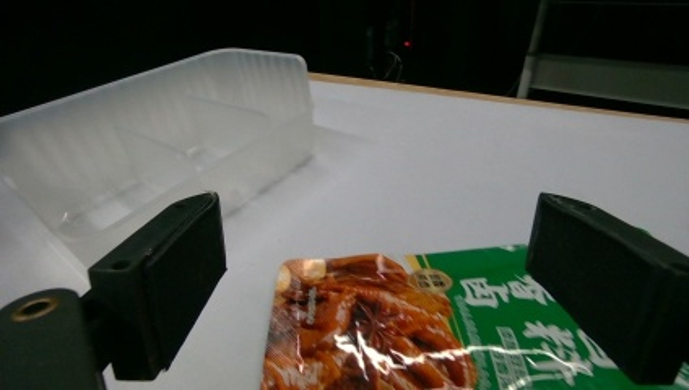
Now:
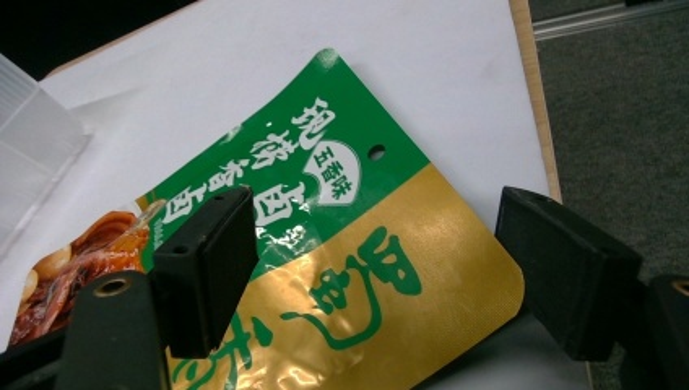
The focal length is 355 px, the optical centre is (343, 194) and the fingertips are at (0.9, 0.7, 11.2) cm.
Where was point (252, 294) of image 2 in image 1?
out of view
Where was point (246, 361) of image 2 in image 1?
out of view
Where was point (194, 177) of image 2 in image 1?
[483, 270]
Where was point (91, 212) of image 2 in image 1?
[330, 232]
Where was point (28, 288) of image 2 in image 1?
[281, 281]
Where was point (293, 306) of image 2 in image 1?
out of view
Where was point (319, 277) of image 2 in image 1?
out of view
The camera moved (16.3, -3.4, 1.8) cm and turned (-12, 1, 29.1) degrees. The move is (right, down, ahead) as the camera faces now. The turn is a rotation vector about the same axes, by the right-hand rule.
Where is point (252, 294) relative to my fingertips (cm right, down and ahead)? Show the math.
Match in image 1: out of view, so can't triangulate
Estimated depth ≈ 13.5 cm
Right of the camera = (x - centre x) · depth / focal length = (252 - 343) · 13.5 / 355 = -3.5 cm
Down from the camera = (y - centre y) · depth / focal length = (294 - 194) · 13.5 / 355 = 3.8 cm
Offset = (right, down, depth) - fingertips = (-3.5, 3.8, 13.5) - (0.9, 0.7, 11.2) = (-4.4, 3.1, 2.3) cm
If I closed now, would that point be between the fingertips? no
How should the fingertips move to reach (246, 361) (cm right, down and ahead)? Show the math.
Match in image 1: out of view, so can't triangulate
Estimated depth ≈ 12.4 cm
Right of the camera = (x - centre x) · depth / focal length = (246 - 343) · 12.4 / 355 = -3.4 cm
Down from the camera = (y - centre y) · depth / focal length = (361 - 194) · 12.4 / 355 = 5.8 cm
Offset = (right, down, depth) - fingertips = (-3.4, 5.8, 12.4) - (0.9, 0.7, 11.2) = (-4.3, 5.1, 1.2) cm
If I closed now, would that point be between the fingertips? no
